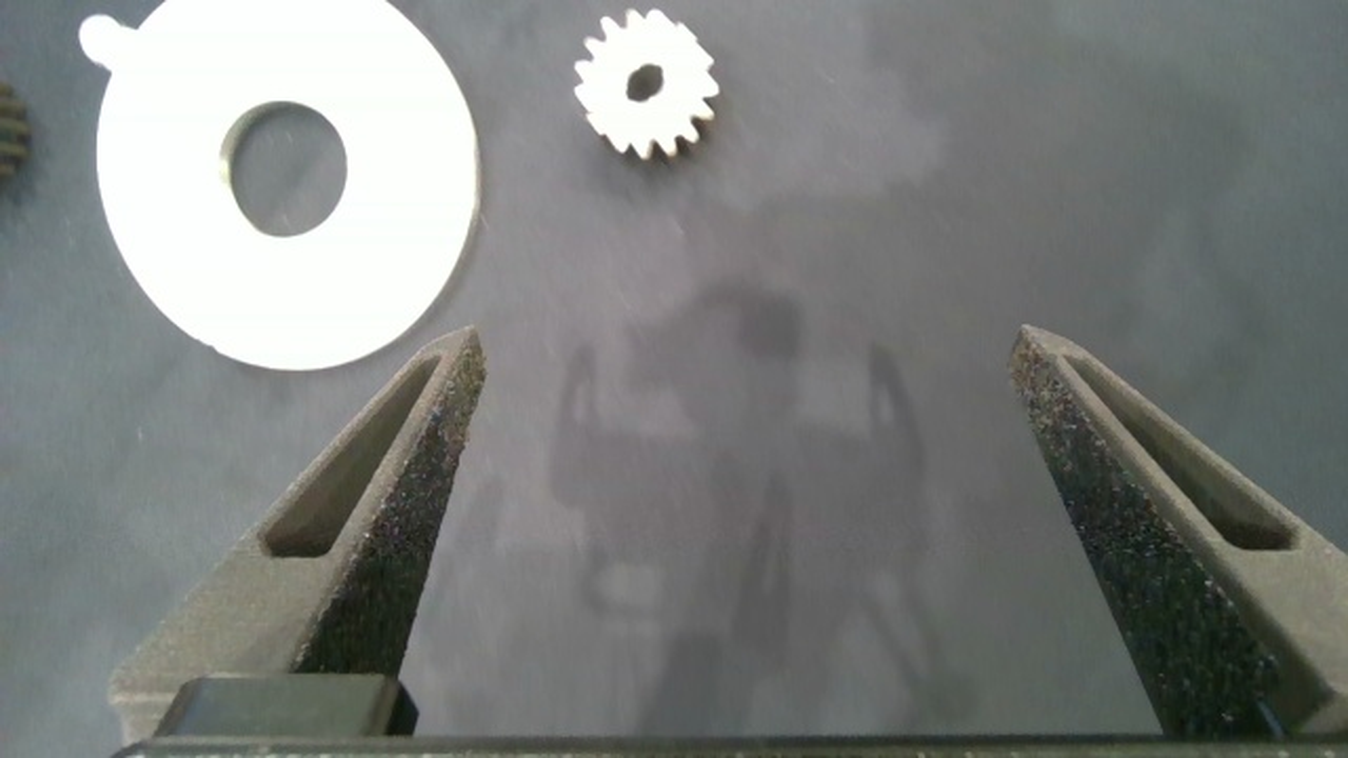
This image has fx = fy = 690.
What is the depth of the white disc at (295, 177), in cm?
25.9
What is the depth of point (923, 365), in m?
0.241
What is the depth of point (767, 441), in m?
0.247
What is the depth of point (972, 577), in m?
0.246
